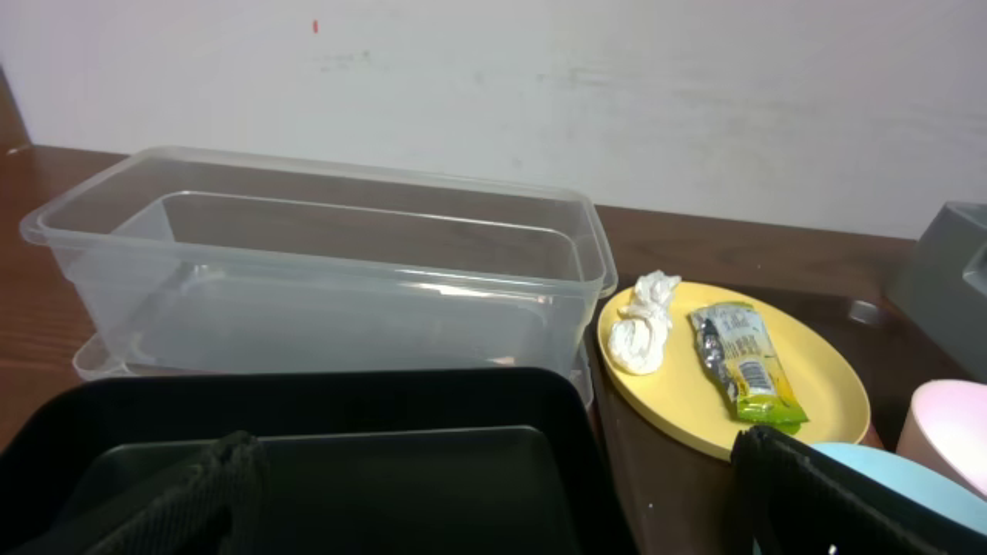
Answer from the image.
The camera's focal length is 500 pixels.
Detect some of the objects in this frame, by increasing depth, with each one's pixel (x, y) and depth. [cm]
- light blue plate: [927, 487], 24.2 cm
- clear plastic container: [179, 259], 26.5 cm
- black plastic tray: [492, 460], 28.8 cm
- pink cup: [944, 430], 31.7 cm
- yellow plate: [679, 398], 34.3 cm
- green snack wrapper: [734, 347], 35.9 cm
- crumpled white tissue: [637, 339], 36.0 cm
- clear plastic lid: [196, 201], 38.6 cm
- gray plastic box: [943, 287], 44.1 cm

